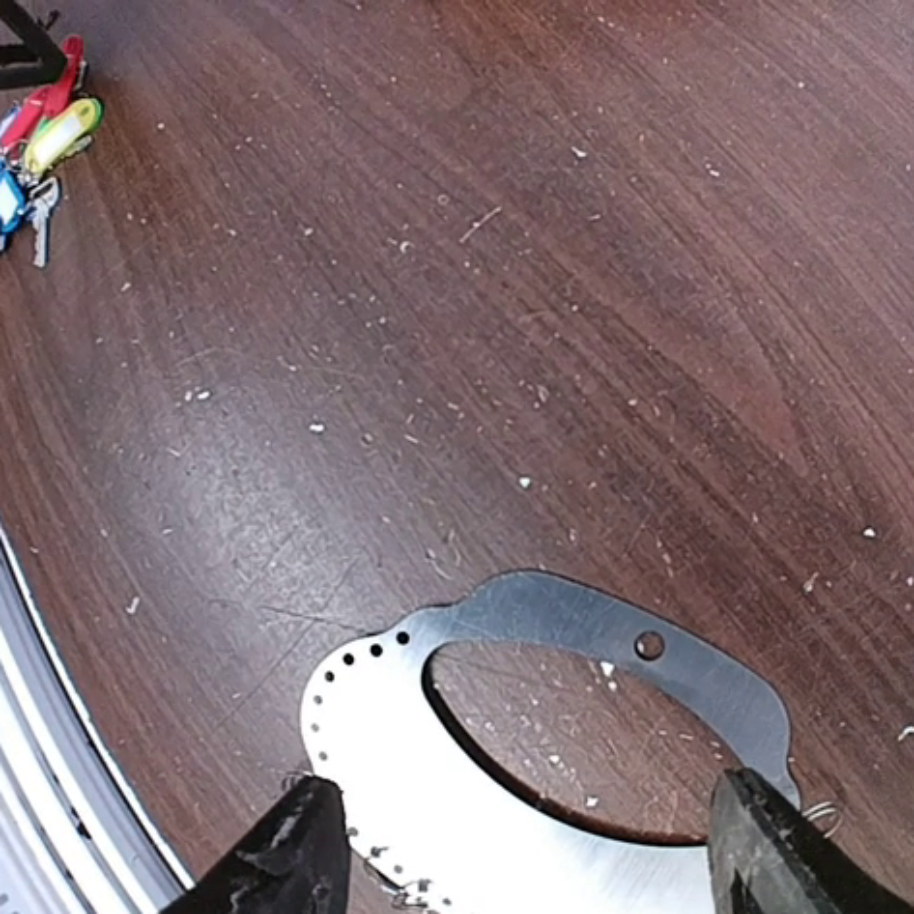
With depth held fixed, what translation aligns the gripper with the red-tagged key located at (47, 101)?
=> 0.255 m to the left and 0.163 m up
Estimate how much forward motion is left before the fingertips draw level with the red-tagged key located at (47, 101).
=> 0.247 m
